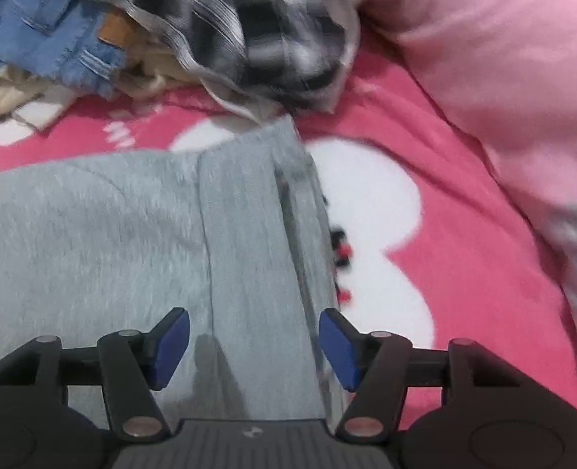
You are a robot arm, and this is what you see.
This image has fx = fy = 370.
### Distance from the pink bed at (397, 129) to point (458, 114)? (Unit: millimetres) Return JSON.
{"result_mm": 50}

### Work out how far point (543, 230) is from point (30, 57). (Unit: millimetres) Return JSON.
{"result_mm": 456}

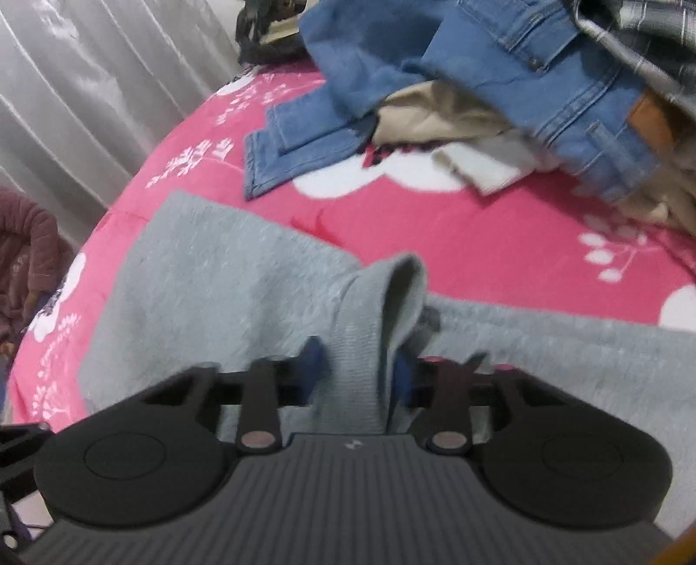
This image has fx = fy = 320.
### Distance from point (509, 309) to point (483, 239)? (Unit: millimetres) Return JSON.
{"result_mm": 68}

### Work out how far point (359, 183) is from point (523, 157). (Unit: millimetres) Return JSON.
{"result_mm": 140}

